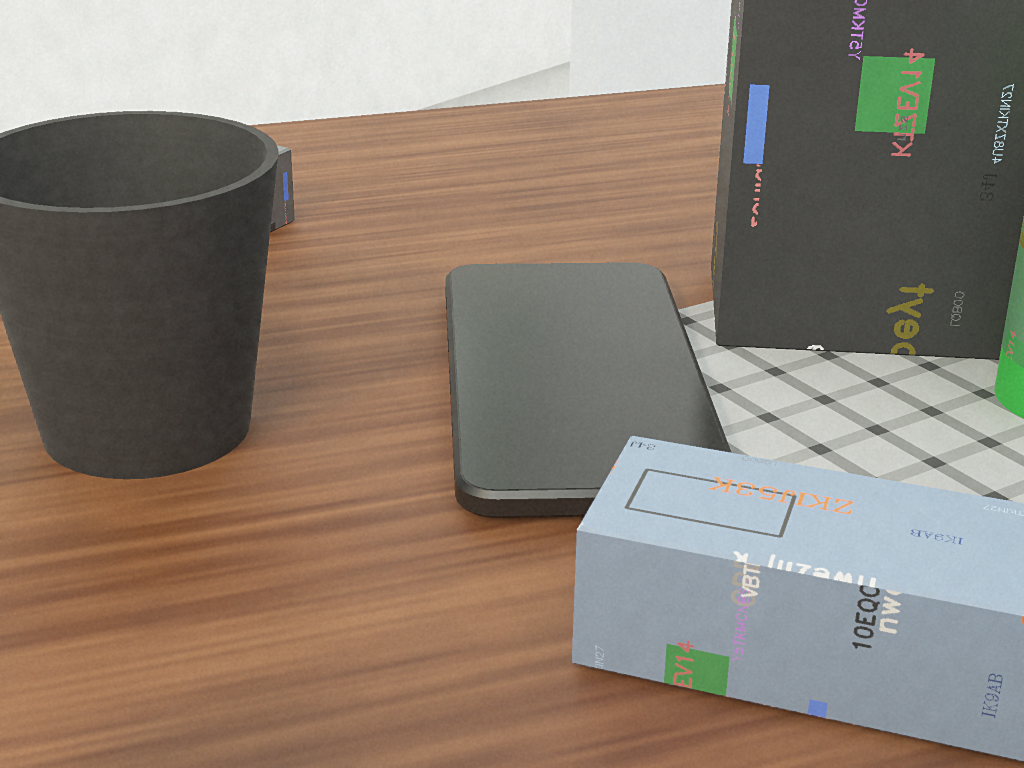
### What distance separates the cup at column 136, row 284 from the camera? Reply in plain English.
Roughly 377 millimeters.

### I want to know how far the phone at column 564, row 381 is from the camera. Reply in plain English.
Around 446 millimeters.

### How far do you reckon the cup at column 136, row 284 is from the phone at column 564, row 381? Reply in plain English.
roughly 129 millimeters

### Less than 300 millimeters from the camera: is that where the spot at pixel column 985, row 158 is?
no

### Say how far the spot at pixel column 897, row 297 is from the spot at pixel column 277, row 227. Reply in plain English.
roughly 231 millimeters

### The spot at pixel column 897, row 297 nearer to the lens than the spot at pixel column 397, row 226?
yes

### Next: depth of the spot at pixel column 277, row 227 minus depth of the spot at pixel column 930, row 193. Reply in plain English.
That's about 116 millimeters.

